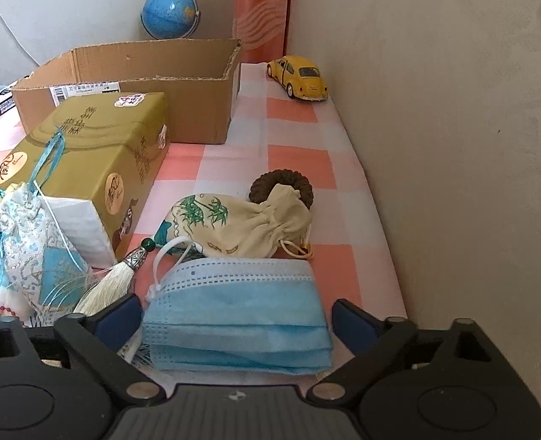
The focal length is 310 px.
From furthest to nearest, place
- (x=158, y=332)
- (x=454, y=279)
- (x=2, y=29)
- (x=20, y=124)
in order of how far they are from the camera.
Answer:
(x=2, y=29)
(x=20, y=124)
(x=454, y=279)
(x=158, y=332)

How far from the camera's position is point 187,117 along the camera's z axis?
9.90 inches

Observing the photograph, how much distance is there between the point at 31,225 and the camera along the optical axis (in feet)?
0.380

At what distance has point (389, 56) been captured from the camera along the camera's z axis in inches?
8.63

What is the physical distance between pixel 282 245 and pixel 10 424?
15.0 centimetres

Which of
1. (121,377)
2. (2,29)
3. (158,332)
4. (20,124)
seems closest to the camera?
(121,377)

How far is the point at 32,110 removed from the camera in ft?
0.769

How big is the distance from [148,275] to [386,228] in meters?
0.168

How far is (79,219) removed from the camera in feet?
0.457

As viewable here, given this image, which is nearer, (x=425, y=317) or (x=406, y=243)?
(x=425, y=317)

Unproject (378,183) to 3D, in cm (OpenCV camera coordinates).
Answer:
(8.8, -2.9, 24.6)

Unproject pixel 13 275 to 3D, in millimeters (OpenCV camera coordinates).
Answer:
(-114, 25, 105)

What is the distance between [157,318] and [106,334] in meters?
0.025

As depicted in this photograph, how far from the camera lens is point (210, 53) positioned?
0.327 m

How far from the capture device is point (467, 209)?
137mm

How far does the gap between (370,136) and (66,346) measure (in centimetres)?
26.6

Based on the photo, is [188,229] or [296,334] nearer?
[296,334]

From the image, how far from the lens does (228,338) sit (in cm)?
11.5

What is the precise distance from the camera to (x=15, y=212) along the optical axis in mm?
110

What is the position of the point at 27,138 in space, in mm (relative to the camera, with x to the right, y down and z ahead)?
(-168, -59, 167)

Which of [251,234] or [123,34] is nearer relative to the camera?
[251,234]

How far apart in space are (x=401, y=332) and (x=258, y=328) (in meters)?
0.057

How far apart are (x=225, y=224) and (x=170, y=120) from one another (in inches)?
5.15
